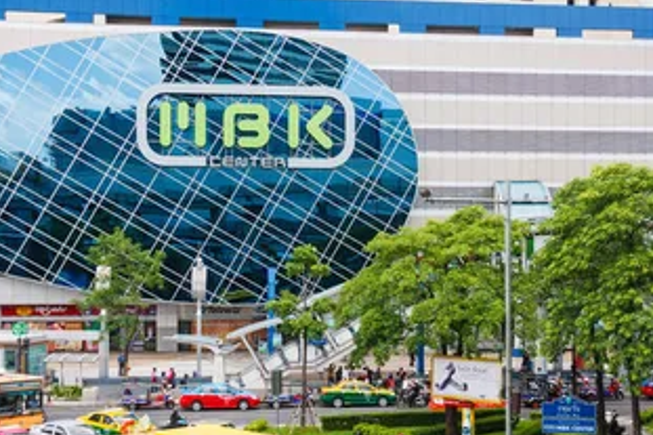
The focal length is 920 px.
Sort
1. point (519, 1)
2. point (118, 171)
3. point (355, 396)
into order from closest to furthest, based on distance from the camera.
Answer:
point (355, 396), point (118, 171), point (519, 1)

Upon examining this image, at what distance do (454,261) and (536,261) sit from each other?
4.38 m

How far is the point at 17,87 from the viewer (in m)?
60.6

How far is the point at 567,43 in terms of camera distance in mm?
65164

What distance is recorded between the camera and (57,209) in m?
60.4

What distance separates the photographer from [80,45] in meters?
61.2

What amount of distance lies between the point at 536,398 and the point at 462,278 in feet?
56.0

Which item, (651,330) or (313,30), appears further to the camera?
(313,30)

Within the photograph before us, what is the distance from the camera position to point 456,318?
31824mm

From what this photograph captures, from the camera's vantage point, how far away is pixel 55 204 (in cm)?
6024

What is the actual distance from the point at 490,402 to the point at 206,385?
2079 cm

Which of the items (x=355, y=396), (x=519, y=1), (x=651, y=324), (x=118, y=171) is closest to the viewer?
(x=651, y=324)

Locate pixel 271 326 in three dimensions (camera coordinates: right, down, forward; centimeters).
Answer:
(-336, 675, 5648)

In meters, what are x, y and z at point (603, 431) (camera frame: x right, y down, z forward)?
(9.89, 7.64, 32.21)

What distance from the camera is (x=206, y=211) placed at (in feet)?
202

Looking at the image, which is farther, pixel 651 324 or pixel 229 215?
pixel 229 215

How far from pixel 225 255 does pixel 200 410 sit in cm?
1862

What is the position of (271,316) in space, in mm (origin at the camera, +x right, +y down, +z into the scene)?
(-3465, 6301, 58342)

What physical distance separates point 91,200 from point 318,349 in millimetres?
18983

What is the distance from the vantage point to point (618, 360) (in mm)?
26652

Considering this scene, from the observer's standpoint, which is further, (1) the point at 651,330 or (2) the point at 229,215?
(2) the point at 229,215

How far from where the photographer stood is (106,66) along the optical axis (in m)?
60.9

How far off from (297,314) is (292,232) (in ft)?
71.6
